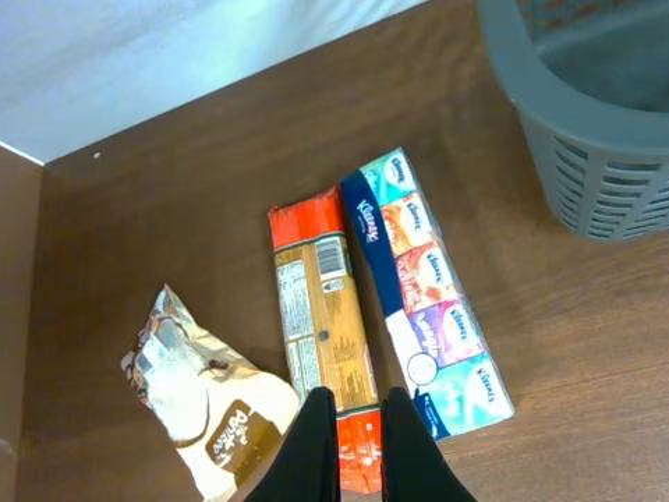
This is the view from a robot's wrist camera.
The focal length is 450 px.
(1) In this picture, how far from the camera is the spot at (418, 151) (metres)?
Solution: About 0.507 m.
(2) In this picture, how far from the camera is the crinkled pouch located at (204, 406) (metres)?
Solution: About 0.484 m.
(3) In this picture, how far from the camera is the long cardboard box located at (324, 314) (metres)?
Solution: About 0.461 m.
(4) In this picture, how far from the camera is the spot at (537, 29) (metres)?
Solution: About 0.445 m.
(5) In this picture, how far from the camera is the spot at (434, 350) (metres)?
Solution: About 0.382 m.
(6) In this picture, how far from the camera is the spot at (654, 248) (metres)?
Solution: About 0.383 m.
